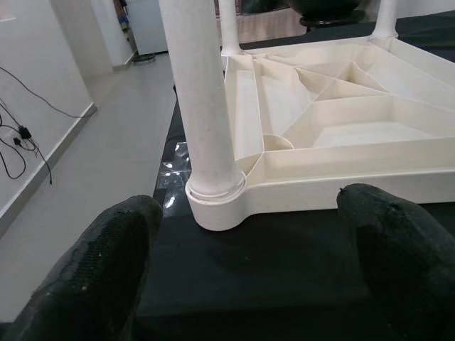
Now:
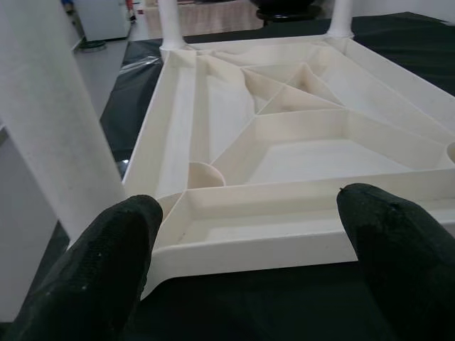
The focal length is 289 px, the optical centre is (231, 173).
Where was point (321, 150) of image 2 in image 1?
[370, 129]
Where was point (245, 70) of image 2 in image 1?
[298, 69]
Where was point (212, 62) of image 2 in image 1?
[266, 64]
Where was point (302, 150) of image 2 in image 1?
[353, 129]
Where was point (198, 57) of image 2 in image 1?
[254, 60]
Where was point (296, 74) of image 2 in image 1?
[344, 70]
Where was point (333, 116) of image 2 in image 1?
[380, 101]
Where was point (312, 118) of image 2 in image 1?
[361, 103]
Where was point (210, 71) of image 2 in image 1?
[264, 72]
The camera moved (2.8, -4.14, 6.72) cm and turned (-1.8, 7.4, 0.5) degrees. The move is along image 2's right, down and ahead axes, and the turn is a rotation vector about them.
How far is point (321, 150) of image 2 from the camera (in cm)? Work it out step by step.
Match in image 1: (370, 129)
Lens distortion: small
Corrected for the turn = (370, 129) rotated by (1.8, -7.4, -0.5) degrees = (327, 121)
Parallax in y = 121 − 150 = -29 px
Pixels from centre = 121 − 173 = -52 px
Depth = (focal length × move down − pixels from centre × move ahead) ÷ parallax = (289 × (-4.14) − (-52) × 6.72) ÷ (-29) = (-1196.46 − (-349.44)) ÷ (-29) = -847.02 ÷ (-29) = 29.2 cm
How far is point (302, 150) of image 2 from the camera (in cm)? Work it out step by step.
Match in image 1: (353, 129)
Lens distortion: small
Corrected for the turn = (353, 129) rotated by (1.8, -7.4, -0.5) degrees = (311, 121)
Parallax in y = 121 − 150 = -29 px
Pixels from centre = 121 − 173 = -52 px
Depth = (focal length × move down − pixels from centre × move ahead) ÷ parallax = (289 × (-4.14) − (-52) × 6.72) ÷ (-29) = (-1196.46 − (-349.44)) ÷ (-29) = -847.02 ÷ (-29) = 29.2 cm
